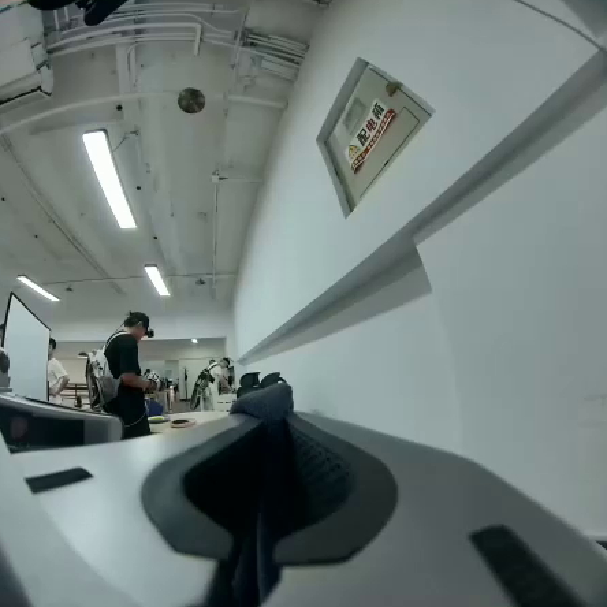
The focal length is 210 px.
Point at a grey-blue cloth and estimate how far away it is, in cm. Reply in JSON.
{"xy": [270, 403], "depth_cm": 10.1}
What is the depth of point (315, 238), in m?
0.99
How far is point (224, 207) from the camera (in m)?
2.40
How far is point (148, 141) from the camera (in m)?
1.53
